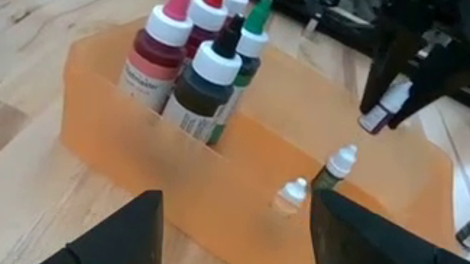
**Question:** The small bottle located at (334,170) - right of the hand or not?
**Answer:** yes

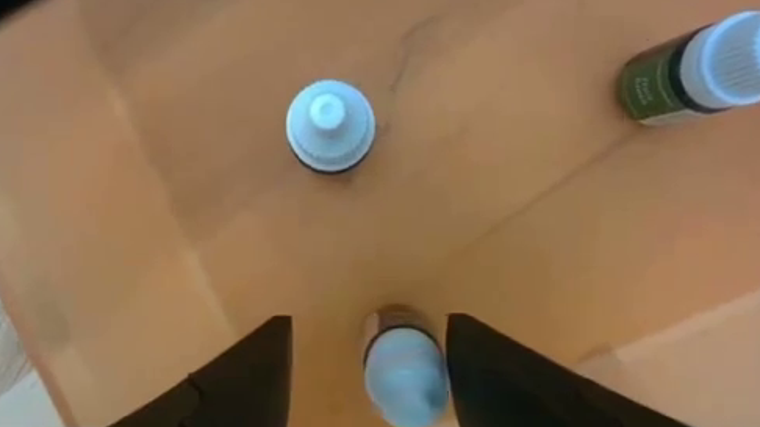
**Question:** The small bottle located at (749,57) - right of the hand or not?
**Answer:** yes

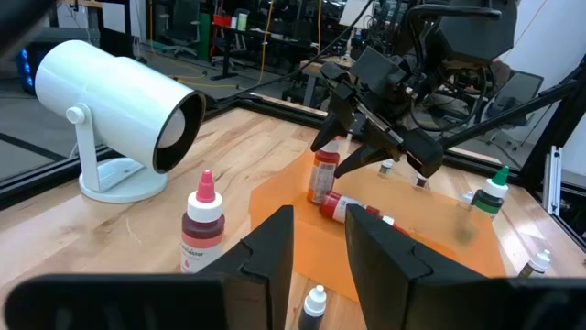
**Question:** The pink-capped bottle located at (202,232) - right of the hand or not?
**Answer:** no

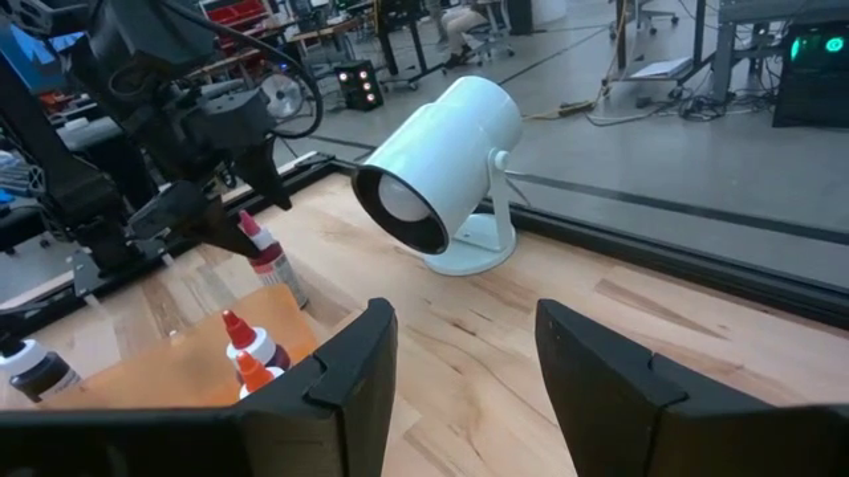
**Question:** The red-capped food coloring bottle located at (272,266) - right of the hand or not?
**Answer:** no

